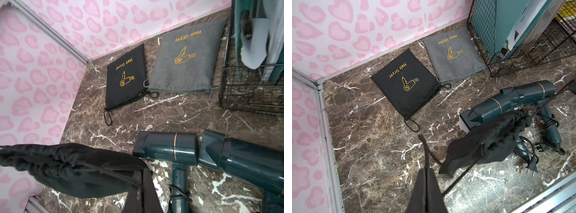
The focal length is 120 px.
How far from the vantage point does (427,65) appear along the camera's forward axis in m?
0.531

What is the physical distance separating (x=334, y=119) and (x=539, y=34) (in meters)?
0.820

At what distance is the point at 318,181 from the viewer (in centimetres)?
39.5

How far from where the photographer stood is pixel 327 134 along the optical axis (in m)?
0.442

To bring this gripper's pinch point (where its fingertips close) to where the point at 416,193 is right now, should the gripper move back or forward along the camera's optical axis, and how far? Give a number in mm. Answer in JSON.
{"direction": "back", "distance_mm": 28}

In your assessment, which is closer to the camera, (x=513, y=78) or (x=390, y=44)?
(x=513, y=78)

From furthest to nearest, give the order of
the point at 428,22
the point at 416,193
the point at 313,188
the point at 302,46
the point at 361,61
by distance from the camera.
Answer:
the point at 428,22 > the point at 361,61 > the point at 302,46 > the point at 313,188 > the point at 416,193

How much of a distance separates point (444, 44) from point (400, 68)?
22.9 centimetres

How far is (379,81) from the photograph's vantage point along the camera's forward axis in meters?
0.488

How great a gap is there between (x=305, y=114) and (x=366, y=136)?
10.94 inches

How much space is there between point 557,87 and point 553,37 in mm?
243

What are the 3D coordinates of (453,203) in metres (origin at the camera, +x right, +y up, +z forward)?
(0.060, -0.278, 0.374)

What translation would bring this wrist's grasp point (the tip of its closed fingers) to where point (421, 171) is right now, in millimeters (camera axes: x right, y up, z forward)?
(-3, 5, -8)

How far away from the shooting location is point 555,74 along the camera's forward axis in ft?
1.703

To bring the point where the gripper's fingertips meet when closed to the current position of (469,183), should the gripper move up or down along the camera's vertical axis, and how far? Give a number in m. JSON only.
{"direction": "down", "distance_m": 0.180}

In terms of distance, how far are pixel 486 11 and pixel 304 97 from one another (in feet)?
2.648

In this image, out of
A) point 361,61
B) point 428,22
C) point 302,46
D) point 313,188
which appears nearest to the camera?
point 313,188

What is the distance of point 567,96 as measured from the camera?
1.605 ft

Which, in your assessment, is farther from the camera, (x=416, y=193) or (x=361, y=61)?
(x=361, y=61)

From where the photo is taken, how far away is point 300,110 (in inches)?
17.12

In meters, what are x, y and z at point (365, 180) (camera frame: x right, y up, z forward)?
(-0.231, -0.233, 0.387)

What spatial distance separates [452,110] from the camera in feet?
1.531

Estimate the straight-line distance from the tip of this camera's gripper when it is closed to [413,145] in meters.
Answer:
0.345

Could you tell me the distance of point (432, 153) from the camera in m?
0.416

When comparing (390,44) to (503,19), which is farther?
(390,44)

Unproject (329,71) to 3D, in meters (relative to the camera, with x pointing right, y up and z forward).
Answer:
(-0.490, 0.153, 0.523)

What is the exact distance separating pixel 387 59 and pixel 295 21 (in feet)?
0.978
